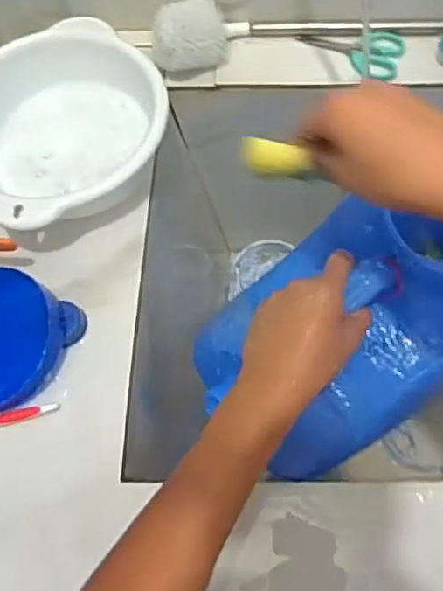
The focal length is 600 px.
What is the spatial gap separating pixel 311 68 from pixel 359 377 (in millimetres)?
363

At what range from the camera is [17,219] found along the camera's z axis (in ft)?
1.707

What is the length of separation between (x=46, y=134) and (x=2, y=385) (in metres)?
0.247

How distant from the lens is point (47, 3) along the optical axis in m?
0.616

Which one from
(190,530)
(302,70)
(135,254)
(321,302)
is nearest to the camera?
(190,530)

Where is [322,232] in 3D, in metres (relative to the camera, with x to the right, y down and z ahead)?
(0.092, -0.057, 0.531)

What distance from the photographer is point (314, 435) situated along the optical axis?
50.2cm

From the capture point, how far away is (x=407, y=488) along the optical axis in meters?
0.503

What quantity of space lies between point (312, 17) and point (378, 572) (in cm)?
55.5

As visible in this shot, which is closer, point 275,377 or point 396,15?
point 275,377

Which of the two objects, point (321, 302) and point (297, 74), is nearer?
point (321, 302)

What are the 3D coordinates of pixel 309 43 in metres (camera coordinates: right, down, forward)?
(0.101, -0.290, 0.656)

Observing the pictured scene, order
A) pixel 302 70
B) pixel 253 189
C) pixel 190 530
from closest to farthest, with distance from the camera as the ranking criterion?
pixel 190 530 < pixel 302 70 < pixel 253 189

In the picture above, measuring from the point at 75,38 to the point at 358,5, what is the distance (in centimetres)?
30.6

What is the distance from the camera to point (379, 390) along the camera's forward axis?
50.3 cm

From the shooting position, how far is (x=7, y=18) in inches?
23.81

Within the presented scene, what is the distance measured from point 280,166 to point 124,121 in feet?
0.978

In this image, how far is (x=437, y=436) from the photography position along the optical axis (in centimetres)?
89.2

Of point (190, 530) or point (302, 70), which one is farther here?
point (302, 70)

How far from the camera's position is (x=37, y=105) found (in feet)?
1.981

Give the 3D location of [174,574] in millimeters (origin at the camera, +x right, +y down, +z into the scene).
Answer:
(-26, 158, 369)

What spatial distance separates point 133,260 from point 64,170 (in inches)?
4.74

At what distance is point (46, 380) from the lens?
21.36 inches
